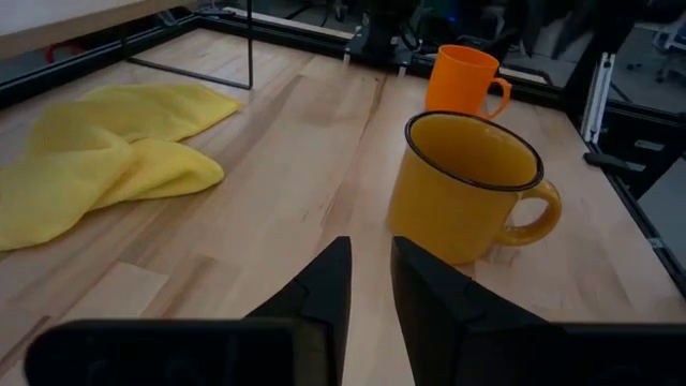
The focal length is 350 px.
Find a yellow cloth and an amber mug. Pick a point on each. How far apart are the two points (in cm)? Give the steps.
Yellow cloth: pixel (105, 159), depth ≈ 27.8 cm
Amber mug: pixel (463, 183), depth ≈ 24.8 cm
Difference in the image plane ≈ 27.9 cm
Depth difference = 27.8 - 24.8 = 3.0 cm
Distance = sqrt(difference in the image plane^2 + depth difference^2) = sqrt(27.9^2 + 3.0^2) = 28.1 cm
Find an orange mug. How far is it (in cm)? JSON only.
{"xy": [465, 68], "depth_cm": 47.2}
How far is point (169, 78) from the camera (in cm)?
51.2
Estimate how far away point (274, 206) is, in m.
0.336
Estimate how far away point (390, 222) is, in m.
0.331
